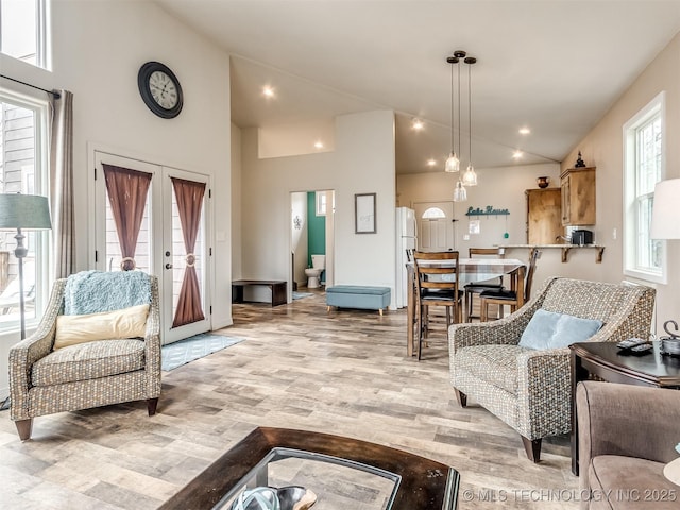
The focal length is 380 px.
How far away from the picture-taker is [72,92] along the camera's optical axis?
320 centimetres

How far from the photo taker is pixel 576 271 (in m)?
5.46

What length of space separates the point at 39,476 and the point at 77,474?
172mm

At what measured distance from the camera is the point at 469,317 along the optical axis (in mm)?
4457

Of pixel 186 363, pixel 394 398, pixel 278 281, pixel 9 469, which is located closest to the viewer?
pixel 9 469

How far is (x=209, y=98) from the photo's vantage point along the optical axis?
4.78 meters

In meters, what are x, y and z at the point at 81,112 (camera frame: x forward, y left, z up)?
(3.29, 2.26, 1.25)

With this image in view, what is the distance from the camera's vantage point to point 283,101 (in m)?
6.23

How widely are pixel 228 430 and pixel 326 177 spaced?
505 centimetres

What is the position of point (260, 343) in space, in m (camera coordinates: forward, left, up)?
(4.20, 0.88, -0.99)

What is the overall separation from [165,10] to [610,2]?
417cm

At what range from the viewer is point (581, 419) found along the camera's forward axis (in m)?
1.27

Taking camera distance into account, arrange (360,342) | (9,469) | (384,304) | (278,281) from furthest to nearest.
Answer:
1. (278,281)
2. (384,304)
3. (360,342)
4. (9,469)

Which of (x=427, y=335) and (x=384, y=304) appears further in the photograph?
(x=384, y=304)

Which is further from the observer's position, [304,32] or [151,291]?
[304,32]

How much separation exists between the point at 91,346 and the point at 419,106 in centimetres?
517

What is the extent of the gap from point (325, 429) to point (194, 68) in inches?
171

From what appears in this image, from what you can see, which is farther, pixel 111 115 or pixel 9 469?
pixel 111 115

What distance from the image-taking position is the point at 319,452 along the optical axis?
1281 mm

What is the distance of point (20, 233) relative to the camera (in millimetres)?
2586

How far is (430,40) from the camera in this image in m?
3.68

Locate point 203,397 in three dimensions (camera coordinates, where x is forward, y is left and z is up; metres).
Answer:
(2.73, 0.99, -1.04)

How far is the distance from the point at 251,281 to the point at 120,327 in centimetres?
445
